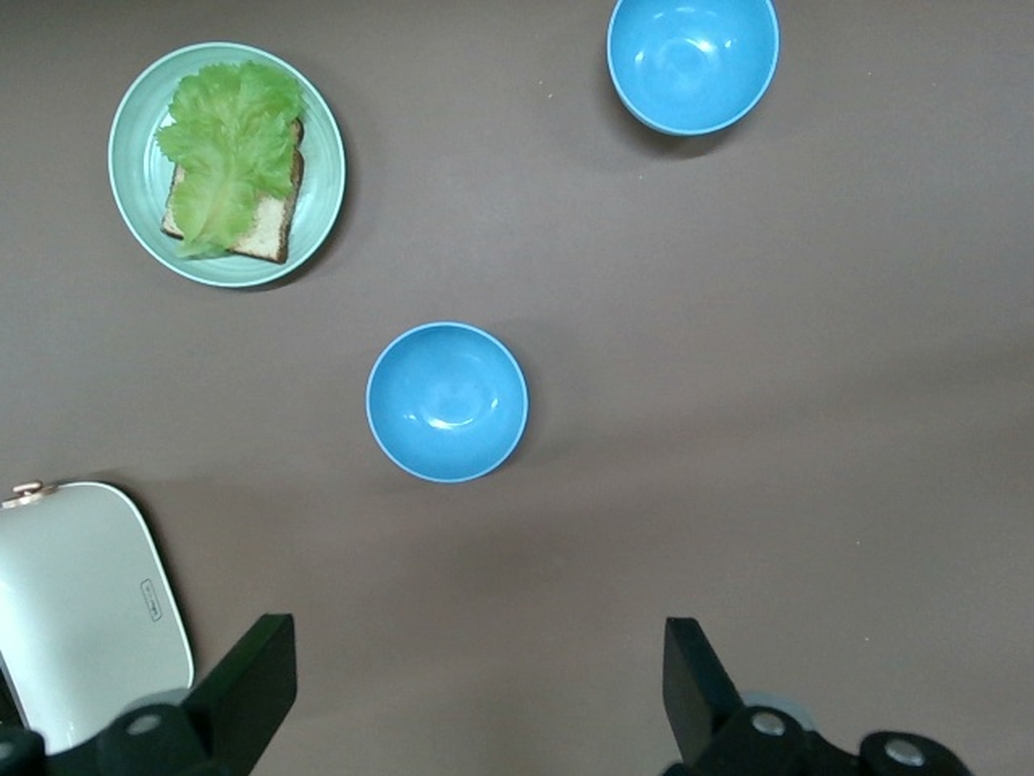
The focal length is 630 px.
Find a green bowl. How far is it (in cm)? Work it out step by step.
Pixel: (138, 168)
Edges: (139, 77), (314, 252)
Span in the image = sqrt((314 - 139)^2 + (252 - 77)^2) = 247 px
True span: about 20.6 cm
Distance = focal length * true span / span in the image = 630 * 20.6 / 247 = 52.5 cm
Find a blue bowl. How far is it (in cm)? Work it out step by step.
Pixel: (690, 63)
Edges: (609, 67), (774, 67)
Span in the image = 774 - 609 = 165 px
True span: about 13.1 cm
Distance = focal length * true span / span in the image = 630 * 13.1 / 165 = 50.0 cm
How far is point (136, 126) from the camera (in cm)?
54.0
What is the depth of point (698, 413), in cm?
57.8
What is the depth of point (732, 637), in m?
0.604
